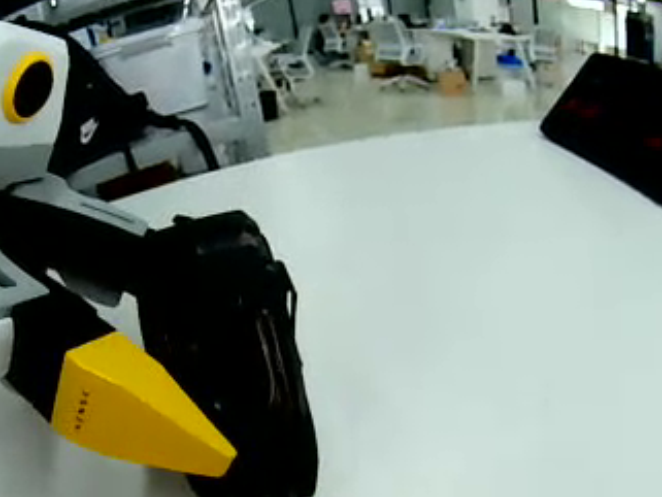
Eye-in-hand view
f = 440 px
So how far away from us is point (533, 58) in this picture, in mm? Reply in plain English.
4135 millimetres.
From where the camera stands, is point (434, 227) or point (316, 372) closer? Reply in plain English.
Should be point (316, 372).
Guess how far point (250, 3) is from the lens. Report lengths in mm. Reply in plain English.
It's roughly 5119 millimetres from the lens.
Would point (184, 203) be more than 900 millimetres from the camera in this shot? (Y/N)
N
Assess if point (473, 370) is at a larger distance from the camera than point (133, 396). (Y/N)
Y
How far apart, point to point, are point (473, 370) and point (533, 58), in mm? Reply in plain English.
approx 5011 millimetres
